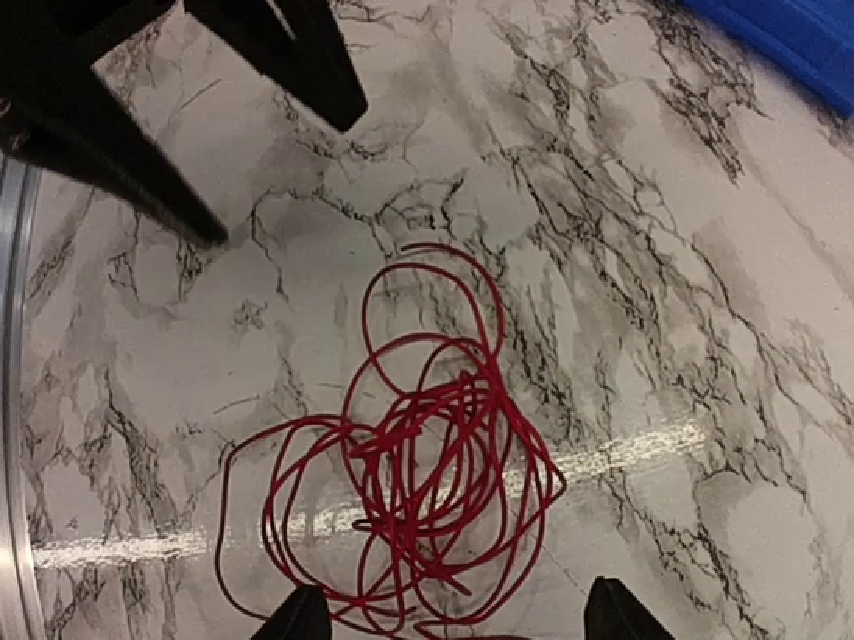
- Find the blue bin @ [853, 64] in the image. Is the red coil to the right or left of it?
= left
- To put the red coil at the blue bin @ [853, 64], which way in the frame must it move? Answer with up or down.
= up
